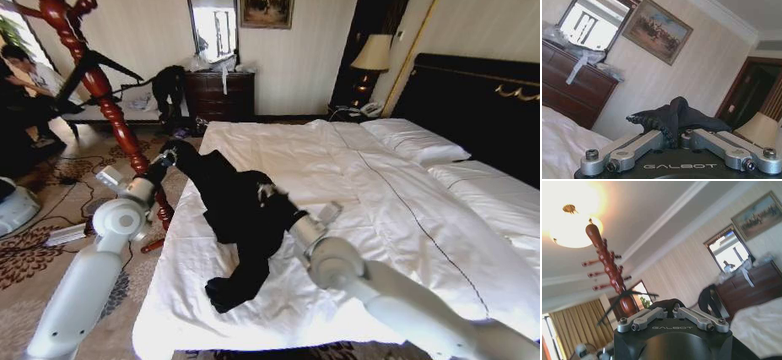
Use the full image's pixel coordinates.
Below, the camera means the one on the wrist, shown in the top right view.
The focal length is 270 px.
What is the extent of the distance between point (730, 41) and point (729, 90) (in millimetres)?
736

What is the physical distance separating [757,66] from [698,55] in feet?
2.82

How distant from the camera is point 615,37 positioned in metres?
3.38

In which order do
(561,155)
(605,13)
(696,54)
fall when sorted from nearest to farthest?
(561,155) < (605,13) < (696,54)

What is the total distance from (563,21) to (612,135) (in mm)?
1609

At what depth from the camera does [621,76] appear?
3107mm

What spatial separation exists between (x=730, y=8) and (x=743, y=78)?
103.4cm

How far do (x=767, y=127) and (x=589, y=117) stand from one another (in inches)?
74.03

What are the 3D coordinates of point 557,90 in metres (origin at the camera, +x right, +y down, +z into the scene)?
(-1.137, 0.013, 2.876)

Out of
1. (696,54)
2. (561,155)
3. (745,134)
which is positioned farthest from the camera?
(696,54)

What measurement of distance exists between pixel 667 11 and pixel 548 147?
285.1cm

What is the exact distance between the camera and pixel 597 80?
9.781 ft

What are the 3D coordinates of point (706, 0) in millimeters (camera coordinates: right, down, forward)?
(631, -1279, 3704)

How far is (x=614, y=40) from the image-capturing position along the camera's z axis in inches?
133.38

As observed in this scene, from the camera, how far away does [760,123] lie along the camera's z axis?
2.64 m

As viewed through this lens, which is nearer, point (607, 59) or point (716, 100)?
point (607, 59)

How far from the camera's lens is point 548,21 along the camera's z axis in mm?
3164

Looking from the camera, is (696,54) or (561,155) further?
(696,54)

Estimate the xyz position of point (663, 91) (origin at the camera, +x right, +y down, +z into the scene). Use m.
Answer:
(0.024, 0.023, 3.748)

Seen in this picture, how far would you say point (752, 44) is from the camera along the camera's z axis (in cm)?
403.7

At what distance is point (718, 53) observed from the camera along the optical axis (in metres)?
3.90

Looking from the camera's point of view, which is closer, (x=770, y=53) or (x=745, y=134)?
(x=745, y=134)

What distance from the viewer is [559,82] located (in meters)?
2.87
